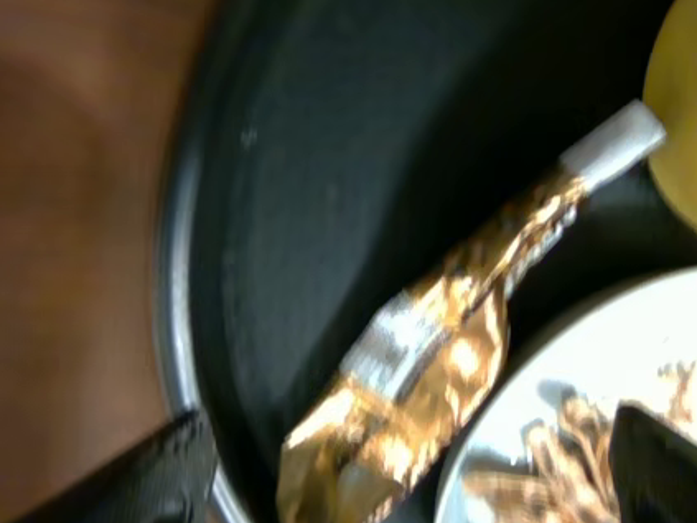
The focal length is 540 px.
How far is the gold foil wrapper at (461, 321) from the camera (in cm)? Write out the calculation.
Real span ≈ 3.4 cm
Edge pixels: (412, 285), (506, 354)
Apparent span = √((506 − 412)² + (354 − 285)²) = 117 px
Depth = focal length × real span / apparent span = 540 × 3.4 / 117 = 15.7 cm
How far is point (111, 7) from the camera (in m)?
0.127
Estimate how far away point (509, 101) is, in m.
0.158
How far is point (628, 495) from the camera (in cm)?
8.8
